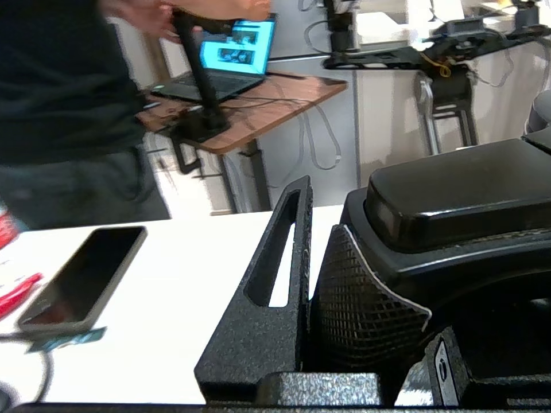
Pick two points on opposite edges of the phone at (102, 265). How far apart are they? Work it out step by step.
Real size ≈ 16.6 cm
Endpoints: (44, 335), (135, 226)
Size in the image = √((135 − 44)² + (335 − 226)²) = 142 px
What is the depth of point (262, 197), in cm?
142.4
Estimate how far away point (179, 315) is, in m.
0.379
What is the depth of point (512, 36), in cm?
130.3
